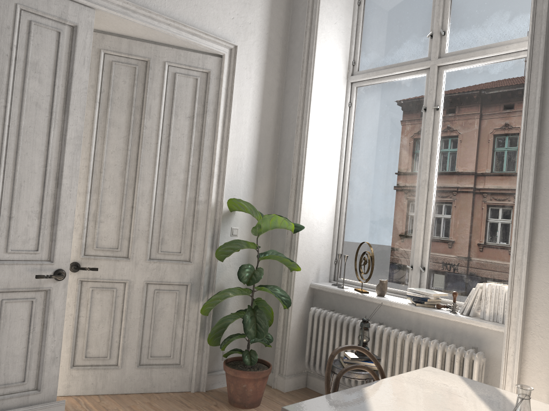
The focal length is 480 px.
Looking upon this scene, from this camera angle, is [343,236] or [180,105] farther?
[343,236]

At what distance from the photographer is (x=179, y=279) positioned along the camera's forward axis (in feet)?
12.8

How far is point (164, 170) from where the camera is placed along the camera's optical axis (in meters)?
3.86

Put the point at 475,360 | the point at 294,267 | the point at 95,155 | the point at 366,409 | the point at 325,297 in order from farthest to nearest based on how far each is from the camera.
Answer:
the point at 325,297, the point at 294,267, the point at 95,155, the point at 475,360, the point at 366,409

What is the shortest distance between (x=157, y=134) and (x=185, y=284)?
1.25 m

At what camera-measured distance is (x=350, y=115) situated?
176 inches

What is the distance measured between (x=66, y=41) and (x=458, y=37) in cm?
291

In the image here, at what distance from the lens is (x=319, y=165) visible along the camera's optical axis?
4306 millimetres

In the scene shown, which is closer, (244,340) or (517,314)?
(517,314)

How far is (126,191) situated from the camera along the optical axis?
12.3ft

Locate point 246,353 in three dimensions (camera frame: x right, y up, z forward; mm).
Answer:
(-215, -1122, 3701)

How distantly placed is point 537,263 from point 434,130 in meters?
1.46

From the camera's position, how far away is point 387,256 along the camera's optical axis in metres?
4.08

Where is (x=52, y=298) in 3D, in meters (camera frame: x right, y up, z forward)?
(-1.48, -0.60, 3.17)

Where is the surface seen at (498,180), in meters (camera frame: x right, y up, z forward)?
(1.62, 0.21, 3.44)

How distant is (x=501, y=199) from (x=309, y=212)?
1.56m

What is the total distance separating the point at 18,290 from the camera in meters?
3.03

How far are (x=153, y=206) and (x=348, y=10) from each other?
257 cm

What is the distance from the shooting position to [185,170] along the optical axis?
12.9ft

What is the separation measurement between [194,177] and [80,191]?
0.88m

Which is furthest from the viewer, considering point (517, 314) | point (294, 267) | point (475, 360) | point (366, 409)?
point (294, 267)

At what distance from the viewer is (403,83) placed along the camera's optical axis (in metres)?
4.10

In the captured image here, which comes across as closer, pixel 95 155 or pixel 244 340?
pixel 95 155
